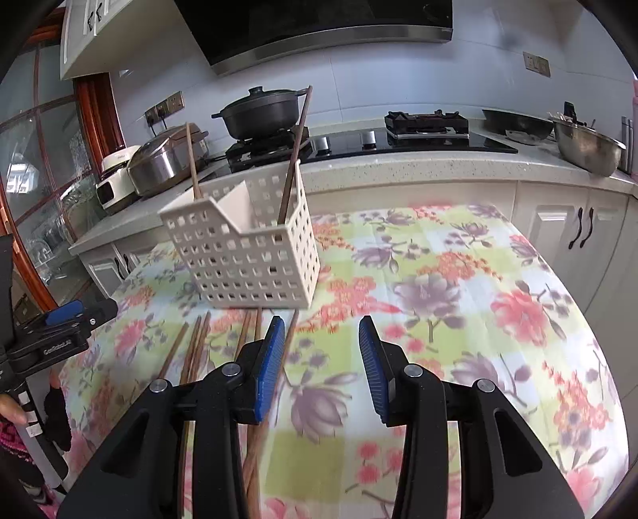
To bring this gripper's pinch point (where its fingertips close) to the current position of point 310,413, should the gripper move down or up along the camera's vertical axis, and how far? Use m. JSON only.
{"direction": "down", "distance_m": 0.085}

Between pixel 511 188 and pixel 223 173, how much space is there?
0.690 metres

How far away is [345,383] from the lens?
19.2 centimetres

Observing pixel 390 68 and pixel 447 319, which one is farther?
pixel 390 68

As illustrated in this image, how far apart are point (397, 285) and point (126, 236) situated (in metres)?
0.735

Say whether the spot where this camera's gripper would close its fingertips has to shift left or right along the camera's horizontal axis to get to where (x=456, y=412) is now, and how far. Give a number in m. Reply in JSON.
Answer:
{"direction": "right", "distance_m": 0.046}

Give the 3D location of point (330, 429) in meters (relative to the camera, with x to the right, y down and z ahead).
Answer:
(0.008, 0.128, 0.160)

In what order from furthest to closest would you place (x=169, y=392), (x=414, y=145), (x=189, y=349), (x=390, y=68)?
(x=390, y=68) → (x=414, y=145) → (x=189, y=349) → (x=169, y=392)

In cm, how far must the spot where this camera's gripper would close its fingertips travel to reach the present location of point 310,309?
14.6

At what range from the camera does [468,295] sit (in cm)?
23.9

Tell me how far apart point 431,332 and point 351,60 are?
95.3cm

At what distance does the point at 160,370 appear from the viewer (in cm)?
22.8

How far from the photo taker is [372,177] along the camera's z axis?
393 millimetres

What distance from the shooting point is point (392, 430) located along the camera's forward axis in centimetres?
14.9

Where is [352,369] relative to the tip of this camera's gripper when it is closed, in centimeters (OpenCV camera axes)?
(2.7, 5.6, 7.3)

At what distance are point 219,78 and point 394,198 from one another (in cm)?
92.4

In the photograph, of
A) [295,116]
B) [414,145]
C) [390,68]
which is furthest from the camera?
[390,68]

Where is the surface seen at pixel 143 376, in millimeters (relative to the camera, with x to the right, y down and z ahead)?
(-218, 138, 221)

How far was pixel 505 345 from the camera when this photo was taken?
176 mm

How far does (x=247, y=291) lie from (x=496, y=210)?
0.448 meters

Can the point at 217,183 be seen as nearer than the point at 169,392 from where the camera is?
No

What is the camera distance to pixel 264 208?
11.31 inches

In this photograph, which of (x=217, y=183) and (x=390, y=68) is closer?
(x=217, y=183)

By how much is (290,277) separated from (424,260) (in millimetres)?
178

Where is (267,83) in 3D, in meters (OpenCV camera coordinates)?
(-0.211, -0.713, 0.768)

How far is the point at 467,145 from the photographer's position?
1.379ft

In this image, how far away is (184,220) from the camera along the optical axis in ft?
0.727
